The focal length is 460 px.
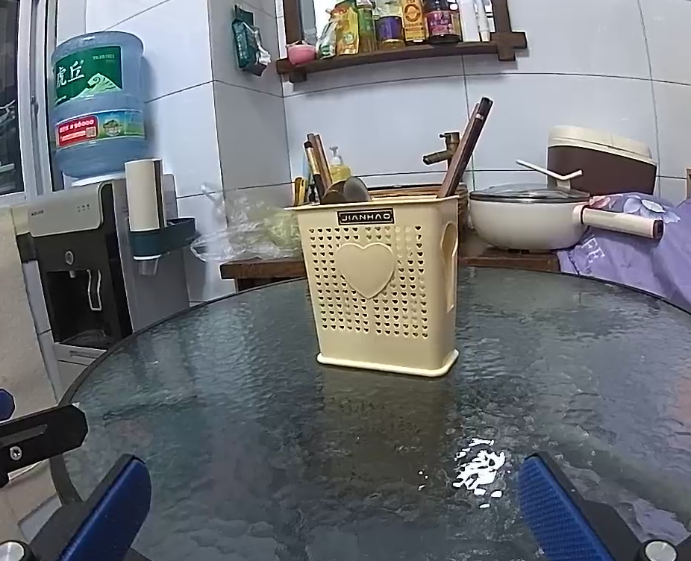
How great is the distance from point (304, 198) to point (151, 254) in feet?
1.882

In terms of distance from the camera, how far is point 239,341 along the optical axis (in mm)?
549

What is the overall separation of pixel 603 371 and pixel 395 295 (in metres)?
0.210

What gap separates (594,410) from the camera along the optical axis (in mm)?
310

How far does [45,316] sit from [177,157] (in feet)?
1.930

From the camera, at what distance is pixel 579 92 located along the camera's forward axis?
3.812ft

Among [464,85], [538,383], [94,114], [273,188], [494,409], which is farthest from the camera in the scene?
[273,188]

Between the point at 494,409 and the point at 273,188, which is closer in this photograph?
the point at 494,409

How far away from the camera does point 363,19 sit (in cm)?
123.5

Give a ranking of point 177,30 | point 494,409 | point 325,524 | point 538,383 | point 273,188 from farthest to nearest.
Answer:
point 273,188 → point 177,30 → point 538,383 → point 494,409 → point 325,524

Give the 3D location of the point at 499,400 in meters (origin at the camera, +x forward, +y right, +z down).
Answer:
(0.350, 0.126, 0.096)

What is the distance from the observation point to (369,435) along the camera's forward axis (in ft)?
1.048

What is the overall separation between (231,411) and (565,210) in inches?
30.68

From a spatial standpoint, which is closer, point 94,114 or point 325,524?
point 325,524

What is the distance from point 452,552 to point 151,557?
0.534 ft

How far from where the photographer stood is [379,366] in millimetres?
424

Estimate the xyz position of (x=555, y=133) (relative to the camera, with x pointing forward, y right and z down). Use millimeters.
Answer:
(1068, 545, -393)

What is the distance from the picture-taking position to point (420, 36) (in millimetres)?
1197

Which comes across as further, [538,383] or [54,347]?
[54,347]

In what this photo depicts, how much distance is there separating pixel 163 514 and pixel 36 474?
113.1 centimetres

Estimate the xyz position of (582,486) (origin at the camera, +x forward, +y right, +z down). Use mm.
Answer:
(229, 144, 120)

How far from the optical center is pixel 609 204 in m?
0.895

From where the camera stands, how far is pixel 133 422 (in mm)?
358
